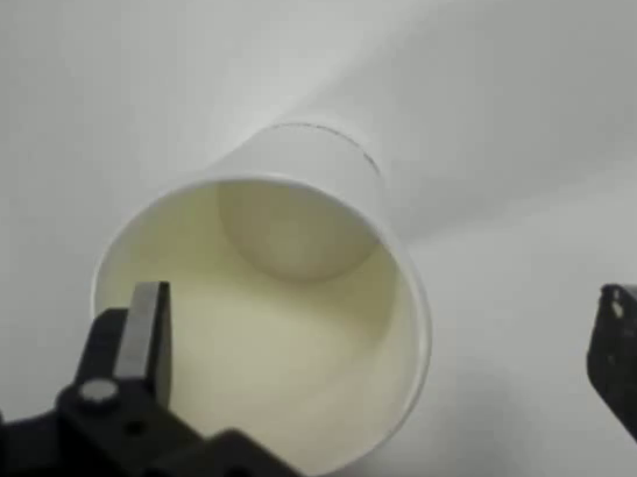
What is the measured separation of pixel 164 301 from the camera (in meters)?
0.150

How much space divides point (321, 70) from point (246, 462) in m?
0.168

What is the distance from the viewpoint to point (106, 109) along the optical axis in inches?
9.98

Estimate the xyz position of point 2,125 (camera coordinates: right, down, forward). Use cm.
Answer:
(-10.7, -3.9, 25.9)

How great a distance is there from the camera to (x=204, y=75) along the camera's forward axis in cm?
24.6

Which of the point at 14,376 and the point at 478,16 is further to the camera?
the point at 14,376

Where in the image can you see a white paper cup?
(256, 322)

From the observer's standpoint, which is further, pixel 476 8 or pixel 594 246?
pixel 594 246

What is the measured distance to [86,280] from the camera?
27.9 centimetres

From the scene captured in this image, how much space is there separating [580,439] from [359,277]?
95 mm

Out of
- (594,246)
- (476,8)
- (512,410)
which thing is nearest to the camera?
(476,8)

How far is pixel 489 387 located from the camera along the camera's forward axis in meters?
0.278

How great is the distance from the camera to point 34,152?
262mm

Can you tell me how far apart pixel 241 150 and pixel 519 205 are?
87mm

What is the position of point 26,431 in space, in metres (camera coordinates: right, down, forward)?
(-0.042, 0.028, 0.111)

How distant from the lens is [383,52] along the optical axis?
0.238 meters

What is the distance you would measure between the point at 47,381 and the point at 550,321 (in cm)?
18.2

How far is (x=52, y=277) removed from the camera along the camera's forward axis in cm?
28.0
